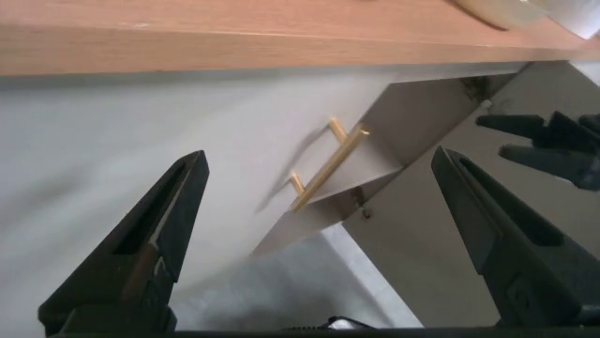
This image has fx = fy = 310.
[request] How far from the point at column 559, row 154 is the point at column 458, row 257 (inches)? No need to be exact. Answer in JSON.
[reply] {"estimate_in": 20}
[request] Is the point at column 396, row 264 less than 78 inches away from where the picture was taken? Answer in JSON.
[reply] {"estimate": true}
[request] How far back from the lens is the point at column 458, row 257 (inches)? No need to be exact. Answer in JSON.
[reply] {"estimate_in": 28}
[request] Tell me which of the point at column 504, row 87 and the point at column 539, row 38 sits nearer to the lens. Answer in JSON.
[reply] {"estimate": "point at column 539, row 38"}
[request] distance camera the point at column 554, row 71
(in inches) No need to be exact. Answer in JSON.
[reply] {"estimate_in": 18}
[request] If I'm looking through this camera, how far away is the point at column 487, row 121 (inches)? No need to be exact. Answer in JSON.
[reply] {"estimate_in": 16}
